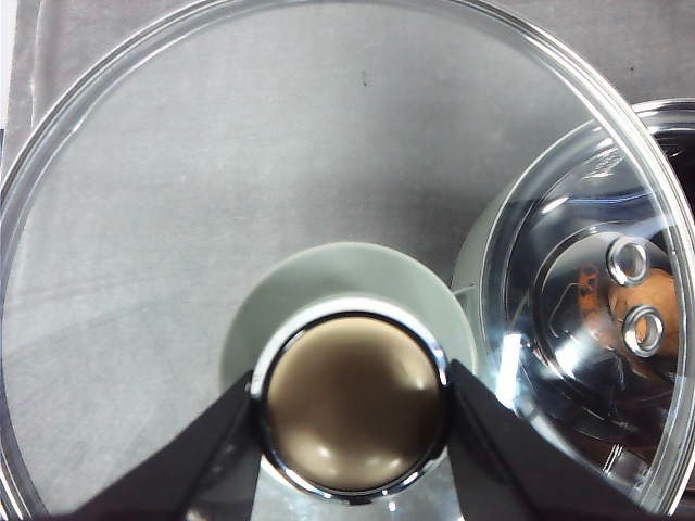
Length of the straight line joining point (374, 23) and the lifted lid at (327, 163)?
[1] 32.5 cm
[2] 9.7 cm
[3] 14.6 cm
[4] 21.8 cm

3

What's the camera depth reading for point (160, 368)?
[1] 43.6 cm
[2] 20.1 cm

1

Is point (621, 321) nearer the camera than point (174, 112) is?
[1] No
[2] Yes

2

